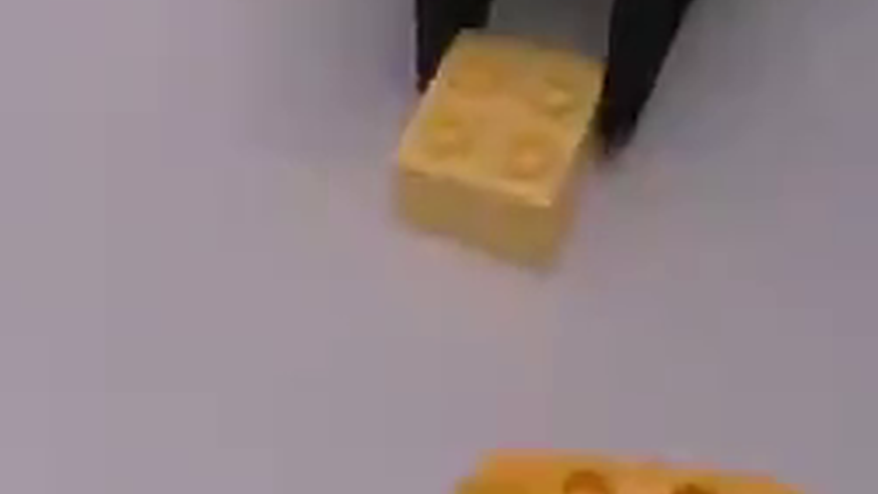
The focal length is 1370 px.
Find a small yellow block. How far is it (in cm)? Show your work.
Location: (491, 159)
Endpoints: (466, 240), (531, 44)
Span in pixels = √((531 - 466)² + (240 - 44)²) = 206 px
Actual span ≈ 4.1 cm
Depth = focal length · actual span / span in pixels = 1370 · 4.1 / 206 = 27.3 cm
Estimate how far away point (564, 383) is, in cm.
24.4
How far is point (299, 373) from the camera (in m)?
0.247
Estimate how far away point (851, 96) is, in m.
0.287
